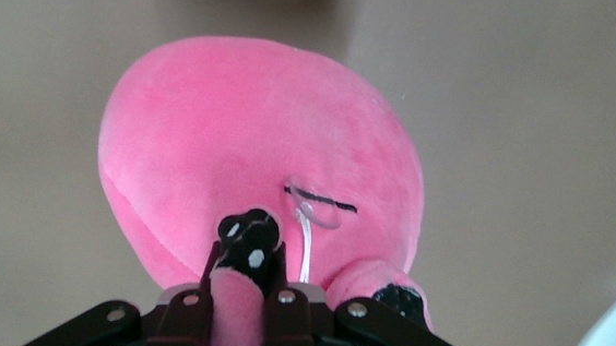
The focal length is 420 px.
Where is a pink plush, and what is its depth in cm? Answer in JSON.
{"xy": [216, 124], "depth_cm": 18.9}
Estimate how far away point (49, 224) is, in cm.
55.4
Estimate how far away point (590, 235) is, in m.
0.521
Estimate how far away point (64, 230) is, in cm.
55.6
